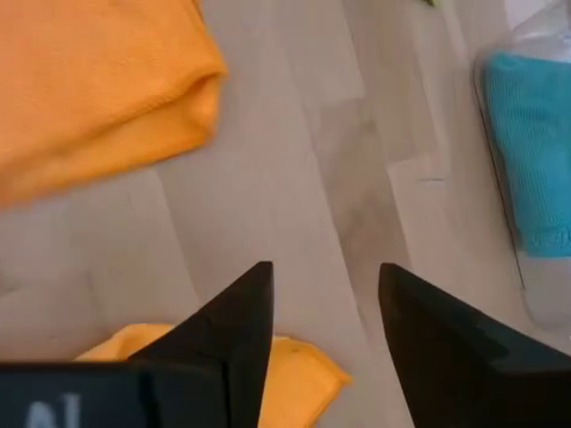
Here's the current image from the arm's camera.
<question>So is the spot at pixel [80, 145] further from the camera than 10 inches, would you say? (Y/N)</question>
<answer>N</answer>
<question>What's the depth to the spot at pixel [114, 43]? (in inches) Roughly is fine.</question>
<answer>8 inches</answer>
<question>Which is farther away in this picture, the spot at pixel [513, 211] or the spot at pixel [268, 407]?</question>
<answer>the spot at pixel [513, 211]</answer>
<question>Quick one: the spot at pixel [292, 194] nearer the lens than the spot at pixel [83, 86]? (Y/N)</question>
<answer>N</answer>
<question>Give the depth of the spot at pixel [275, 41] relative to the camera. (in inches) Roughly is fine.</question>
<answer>9 inches</answer>
